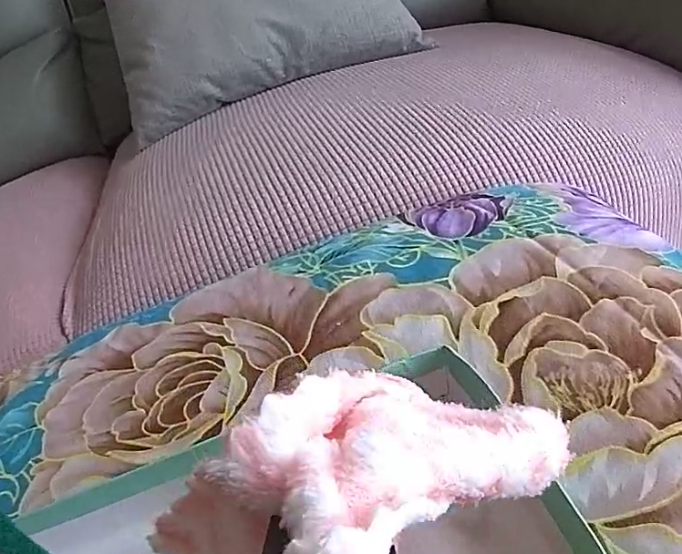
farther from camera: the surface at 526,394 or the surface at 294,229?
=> The surface at 294,229.
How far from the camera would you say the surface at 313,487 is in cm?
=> Around 10.7 centimetres.
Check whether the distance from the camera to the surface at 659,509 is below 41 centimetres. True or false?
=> True.
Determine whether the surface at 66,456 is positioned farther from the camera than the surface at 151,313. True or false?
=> False.
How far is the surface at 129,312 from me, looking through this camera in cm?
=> Around 41.7 centimetres.
